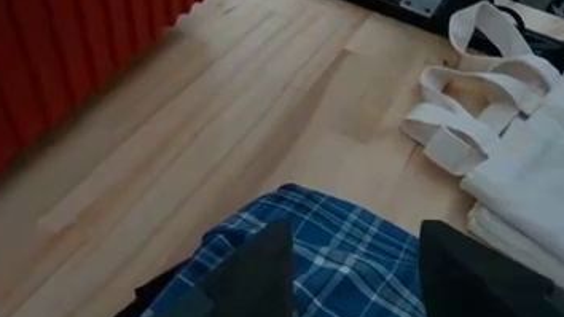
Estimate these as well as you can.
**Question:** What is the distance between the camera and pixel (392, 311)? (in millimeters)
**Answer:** 320

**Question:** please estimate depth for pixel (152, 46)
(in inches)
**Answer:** 24.7

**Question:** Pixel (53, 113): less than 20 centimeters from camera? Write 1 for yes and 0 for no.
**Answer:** 0

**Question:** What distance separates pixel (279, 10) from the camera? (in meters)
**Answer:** 0.720

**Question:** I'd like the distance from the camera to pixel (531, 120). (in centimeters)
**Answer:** 54.6

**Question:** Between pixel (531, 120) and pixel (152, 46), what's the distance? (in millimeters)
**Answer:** 444

